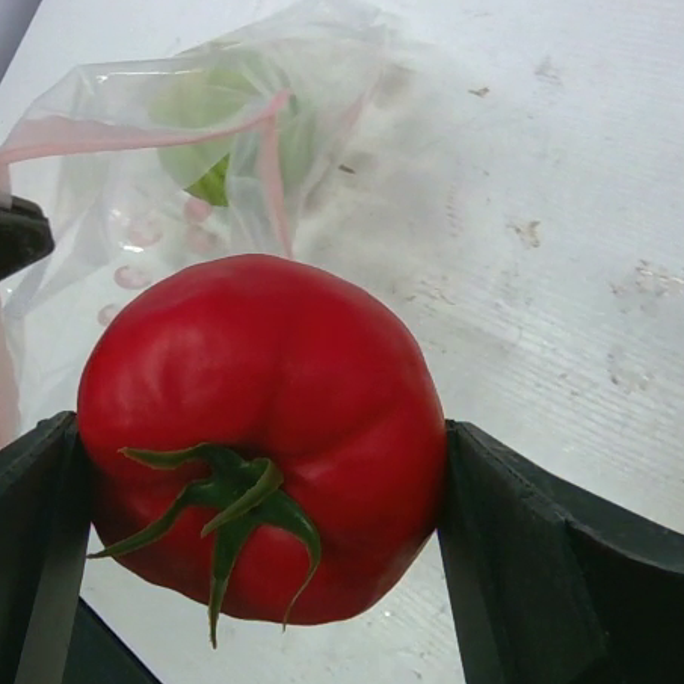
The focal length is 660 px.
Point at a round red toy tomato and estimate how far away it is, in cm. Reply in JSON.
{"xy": [263, 414], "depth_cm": 11.6}
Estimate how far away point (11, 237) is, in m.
0.20
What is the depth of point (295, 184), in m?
0.43
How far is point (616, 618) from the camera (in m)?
0.07
